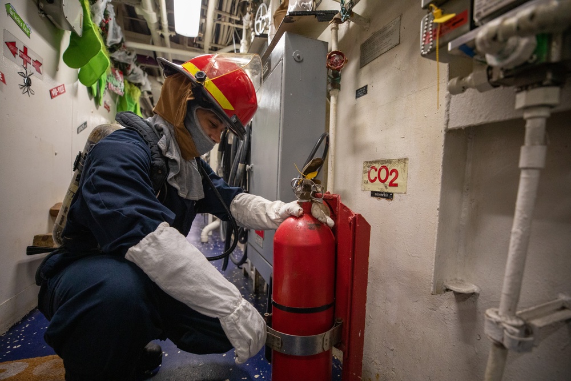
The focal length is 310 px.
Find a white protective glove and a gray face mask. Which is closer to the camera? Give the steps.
White protective glove: at (199, 287), depth ≈ 72.9 cm
Gray face mask: at (197, 130), depth ≈ 99.7 cm
Comparison: 72.9 < 99.7
Answer: white protective glove
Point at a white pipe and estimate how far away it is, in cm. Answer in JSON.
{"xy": [332, 118], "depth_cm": 117.0}
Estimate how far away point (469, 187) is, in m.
0.81
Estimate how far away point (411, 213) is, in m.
0.91
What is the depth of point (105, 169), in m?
0.74
